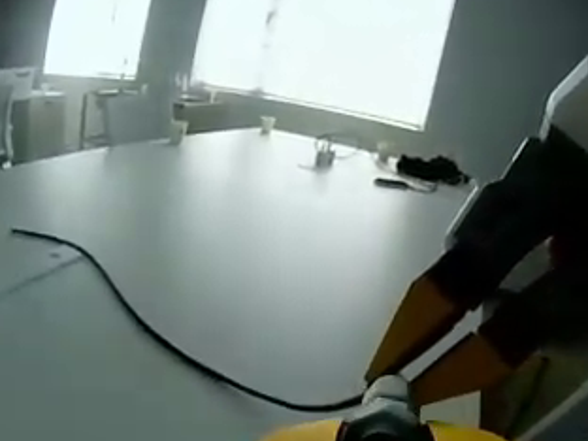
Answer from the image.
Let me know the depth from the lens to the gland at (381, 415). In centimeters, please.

10.0 centimeters.

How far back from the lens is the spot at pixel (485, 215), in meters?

0.155 meters.

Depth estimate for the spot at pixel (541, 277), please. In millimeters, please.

141 millimeters.

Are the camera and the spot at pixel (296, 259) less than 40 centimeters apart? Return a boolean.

False

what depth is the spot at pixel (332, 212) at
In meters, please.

0.928 meters.

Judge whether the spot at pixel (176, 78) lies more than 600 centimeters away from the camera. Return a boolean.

False

